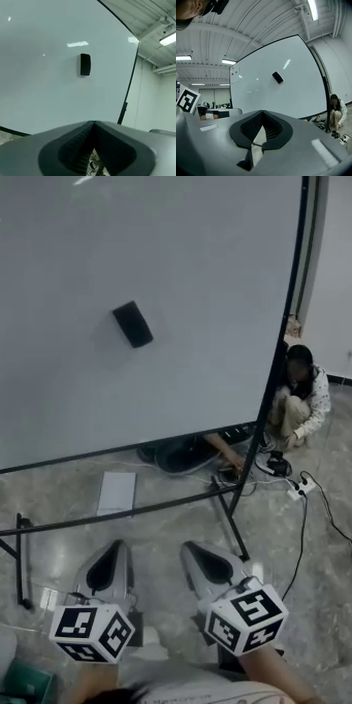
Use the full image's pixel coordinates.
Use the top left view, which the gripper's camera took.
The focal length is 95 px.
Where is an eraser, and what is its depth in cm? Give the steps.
Position in the image: (85, 64)
Opposite edges: (85, 54), (85, 76)
Size in the image = 76 - 54 = 22 px
True size ≈ 10.7 cm
Distance = focal length · true size / size in the image = 95 · 10.7 / 22 = 46.2 cm
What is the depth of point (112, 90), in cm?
58.6
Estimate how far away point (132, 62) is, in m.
0.70
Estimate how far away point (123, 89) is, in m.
0.65
